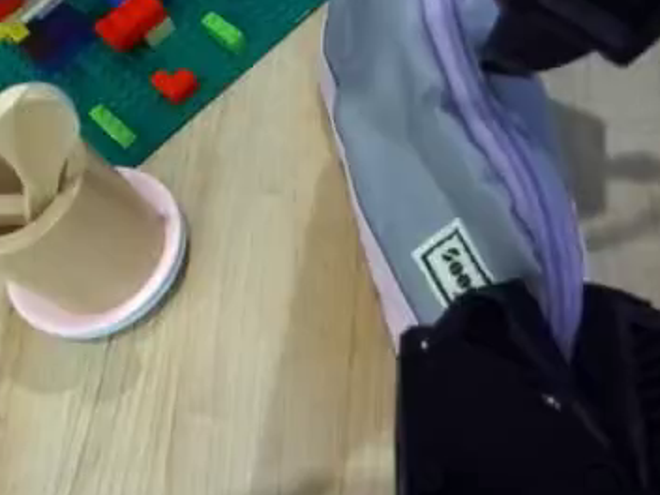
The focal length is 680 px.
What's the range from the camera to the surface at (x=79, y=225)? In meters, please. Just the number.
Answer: 0.253
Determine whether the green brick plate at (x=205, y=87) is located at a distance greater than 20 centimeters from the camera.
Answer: yes
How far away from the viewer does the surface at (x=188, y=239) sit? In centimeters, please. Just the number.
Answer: 31.4
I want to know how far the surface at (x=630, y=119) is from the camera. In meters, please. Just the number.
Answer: 0.293
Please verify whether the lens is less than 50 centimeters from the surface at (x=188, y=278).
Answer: yes
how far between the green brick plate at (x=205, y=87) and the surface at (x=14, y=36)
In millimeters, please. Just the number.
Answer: 90
